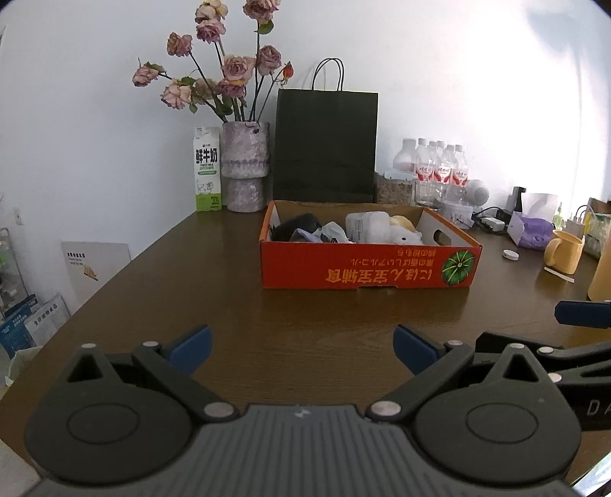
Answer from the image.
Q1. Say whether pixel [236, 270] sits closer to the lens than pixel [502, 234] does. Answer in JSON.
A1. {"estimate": true}

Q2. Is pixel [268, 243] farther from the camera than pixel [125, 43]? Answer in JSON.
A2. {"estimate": false}

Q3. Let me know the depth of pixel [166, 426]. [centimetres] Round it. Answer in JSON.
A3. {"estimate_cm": 5}

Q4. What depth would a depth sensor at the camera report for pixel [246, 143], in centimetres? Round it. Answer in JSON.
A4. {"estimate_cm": 66}

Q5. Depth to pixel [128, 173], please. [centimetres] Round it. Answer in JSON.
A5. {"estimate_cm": 82}

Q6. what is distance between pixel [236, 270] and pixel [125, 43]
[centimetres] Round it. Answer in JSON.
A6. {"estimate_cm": 93}

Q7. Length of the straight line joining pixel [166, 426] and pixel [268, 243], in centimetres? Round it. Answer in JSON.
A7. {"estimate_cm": 31}

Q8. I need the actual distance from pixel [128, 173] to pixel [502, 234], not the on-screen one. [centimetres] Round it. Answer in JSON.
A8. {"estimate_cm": 120}

